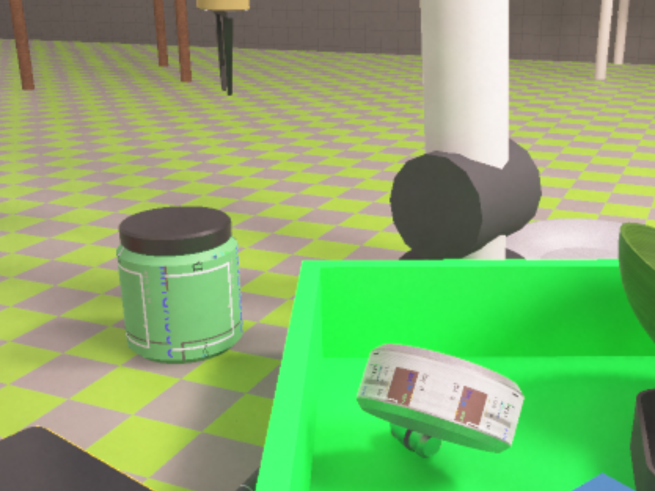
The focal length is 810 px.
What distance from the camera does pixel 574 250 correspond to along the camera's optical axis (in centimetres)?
81.5

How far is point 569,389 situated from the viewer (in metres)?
0.544

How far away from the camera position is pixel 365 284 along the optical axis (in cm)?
58.0

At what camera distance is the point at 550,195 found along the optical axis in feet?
3.383

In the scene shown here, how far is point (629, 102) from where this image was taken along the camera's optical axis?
5.689 ft

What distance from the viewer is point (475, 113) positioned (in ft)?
2.061

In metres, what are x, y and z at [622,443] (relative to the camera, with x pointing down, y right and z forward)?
(0.120, 0.180, 0.480)

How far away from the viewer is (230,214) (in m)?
0.975

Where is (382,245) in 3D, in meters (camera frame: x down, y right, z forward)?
(0.000, 0.059, 0.853)

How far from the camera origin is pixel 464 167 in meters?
0.623

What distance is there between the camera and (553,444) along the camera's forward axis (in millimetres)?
481
